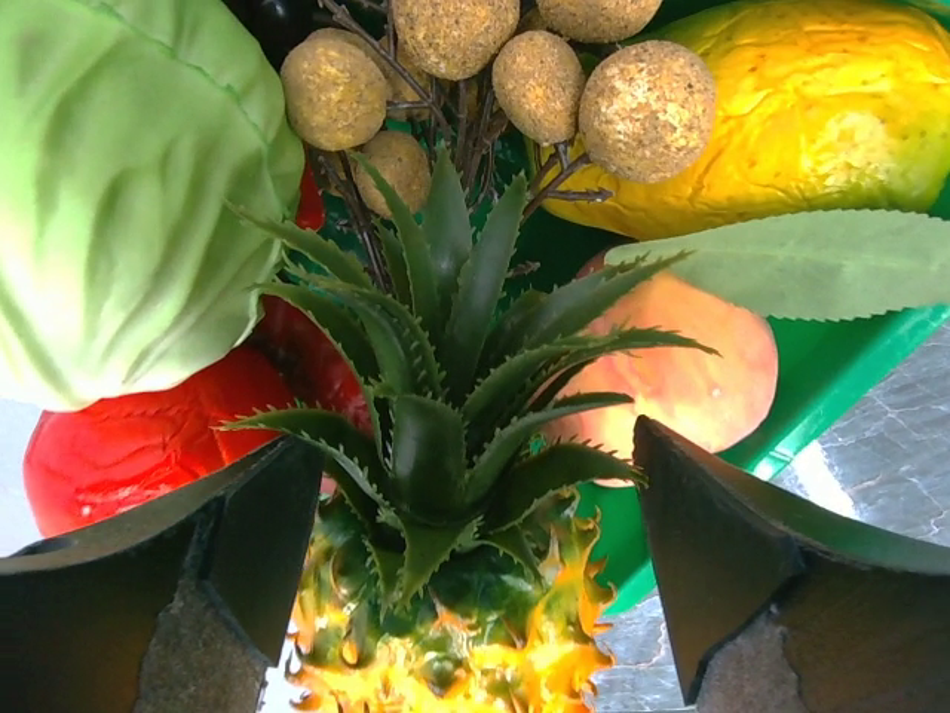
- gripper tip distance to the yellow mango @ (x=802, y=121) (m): 0.10
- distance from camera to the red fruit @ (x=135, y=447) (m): 0.15
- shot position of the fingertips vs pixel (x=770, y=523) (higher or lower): higher
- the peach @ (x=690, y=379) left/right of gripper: right
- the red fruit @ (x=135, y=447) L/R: left
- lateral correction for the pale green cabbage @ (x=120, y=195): left
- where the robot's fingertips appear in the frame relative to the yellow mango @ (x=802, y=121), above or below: below
